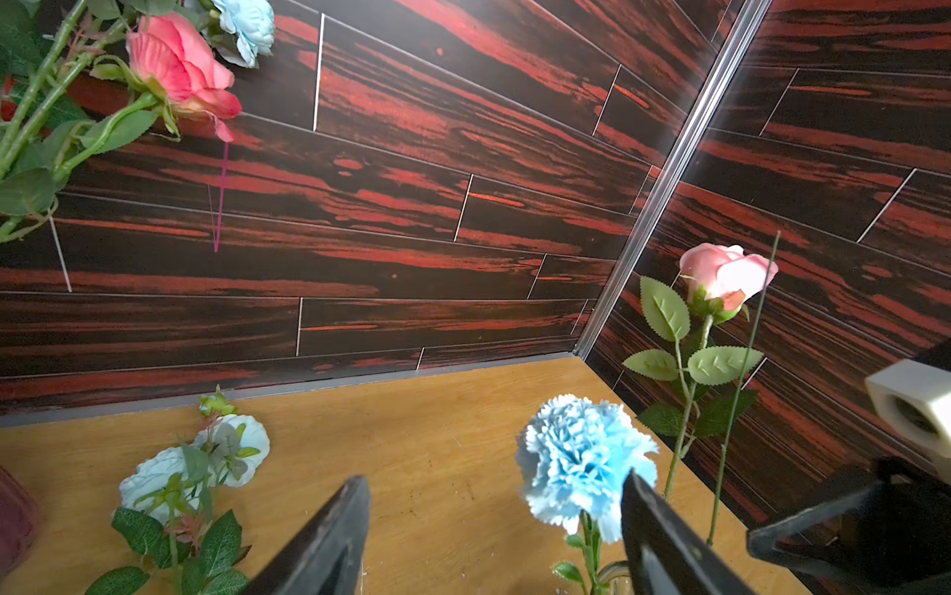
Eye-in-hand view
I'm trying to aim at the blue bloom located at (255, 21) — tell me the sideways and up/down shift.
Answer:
Left by 196 mm / up by 159 mm.
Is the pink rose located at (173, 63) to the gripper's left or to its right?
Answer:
Left.
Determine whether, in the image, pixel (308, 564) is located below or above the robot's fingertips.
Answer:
Below.
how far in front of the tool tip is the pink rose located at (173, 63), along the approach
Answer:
Around 220 mm.
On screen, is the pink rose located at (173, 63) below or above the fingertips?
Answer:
Above.
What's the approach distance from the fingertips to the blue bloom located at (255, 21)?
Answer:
Around 289 mm.
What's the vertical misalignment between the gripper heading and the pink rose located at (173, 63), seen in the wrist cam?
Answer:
Up by 123 mm.
